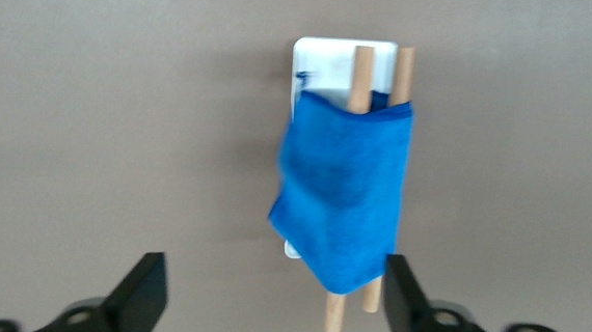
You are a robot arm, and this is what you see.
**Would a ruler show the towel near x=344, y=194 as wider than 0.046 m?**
yes

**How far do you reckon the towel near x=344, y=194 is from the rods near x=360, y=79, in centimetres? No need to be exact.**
That's roughly 9 cm.

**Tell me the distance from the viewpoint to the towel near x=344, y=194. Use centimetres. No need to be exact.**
Around 31 cm.

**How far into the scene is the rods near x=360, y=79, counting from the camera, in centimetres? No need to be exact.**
Looks like 30 cm.

